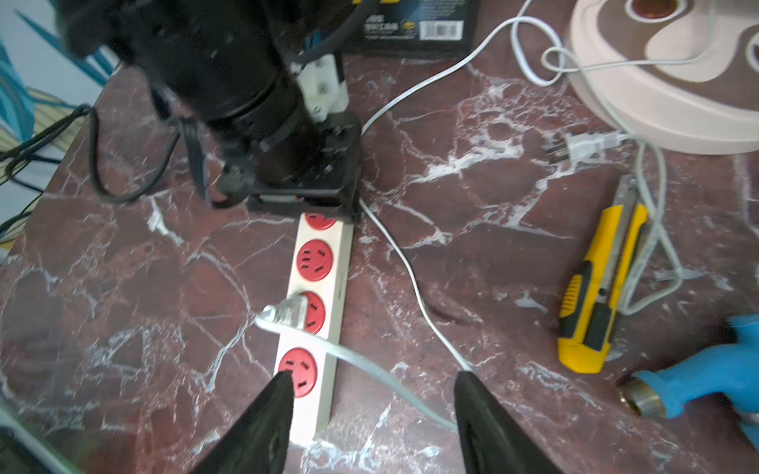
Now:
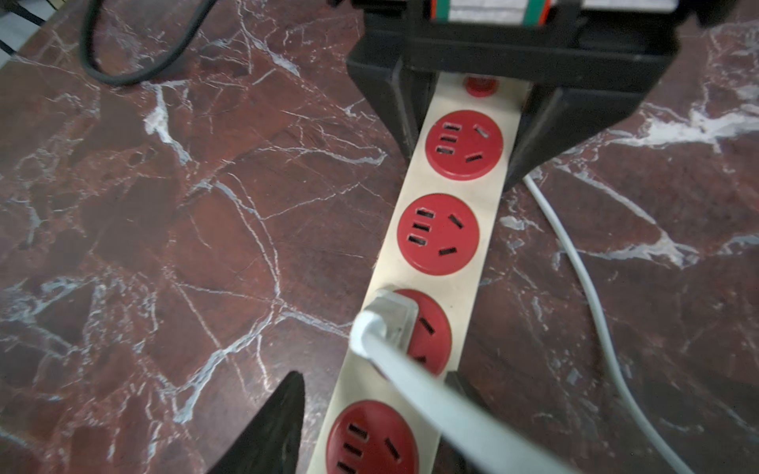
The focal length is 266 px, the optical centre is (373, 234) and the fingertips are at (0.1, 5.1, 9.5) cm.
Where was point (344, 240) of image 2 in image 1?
[280, 270]
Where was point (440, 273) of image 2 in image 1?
[317, 280]
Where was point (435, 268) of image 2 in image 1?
[314, 278]
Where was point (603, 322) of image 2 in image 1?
[414, 280]
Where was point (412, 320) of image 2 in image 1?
[305, 306]
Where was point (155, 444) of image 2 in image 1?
[197, 406]
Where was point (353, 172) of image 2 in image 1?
[279, 229]
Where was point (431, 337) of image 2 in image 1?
[316, 311]
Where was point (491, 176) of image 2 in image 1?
[336, 225]
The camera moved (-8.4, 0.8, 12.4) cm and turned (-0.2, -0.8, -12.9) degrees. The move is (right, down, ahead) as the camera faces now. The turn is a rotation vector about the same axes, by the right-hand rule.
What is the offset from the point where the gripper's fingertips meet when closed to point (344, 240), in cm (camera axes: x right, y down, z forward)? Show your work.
Same point in image 1: (280, 270)
Lens distortion: small
Corrected for the turn = (280, 270) rotated by (0.2, 0.8, 12.9) degrees = (279, 248)
Parallax in x = 279 − 344 = -65 px
Pixels from centre = 279 − 373 = -94 px
Depth = (focal length × move right − pixels from centre × move ahead) / parallax = (266 × (-8.4) − (-94) × 12.4) / (-65) = (-2234.4 − (-1165.6)) / (-65) = -1068.8 / (-65) = 16.4 cm
Right of the camera = (x − centre x) × depth / focal length = (344 − 373) × 16.4 / 266 = -1.8 cm
Down from the camera = (y − centre y) × depth / focal length = (240 − 234) × 16.4 / 266 = 0.4 cm
Offset = (right, down, depth) − fingertips = (-1.8, 0.4, 16.4) − (0.1, 5.1, 9.5) = (-1.9, -4.7, 6.9) cm
Between the fingers? no
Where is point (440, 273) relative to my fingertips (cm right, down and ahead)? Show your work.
Same point in image 1: (317, 280)
Lens distortion: small
Corrected for the turn = (317, 280) rotated by (0.2, 0.8, 12.9) degrees = (312, 266)
Parallax in x = 312 − 440 = -128 px
Pixels from centre = 312 − 373 = -61 px
Depth = (focal length × move right − pixels from centre × move ahead) / parallax = (266 × (-8.4) − (-61) × 12.4) / (-128) = (-2234.4 − (-756.4)) / (-128) = -1478 / (-128) = 11.5 cm
Right of the camera = (x − centre x) × depth / focal length = (440 − 373) × 11.5 / 266 = 2.9 cm
Down from the camera = (y − centre y) × depth / focal length = (273 − 234) × 11.5 / 266 = 1.7 cm
Offset = (right, down, depth) − fingertips = (2.9, 1.7, 11.5) − (0.1, 5.1, 9.5) = (2.8, -3.4, 2.0) cm
Between the fingers? no
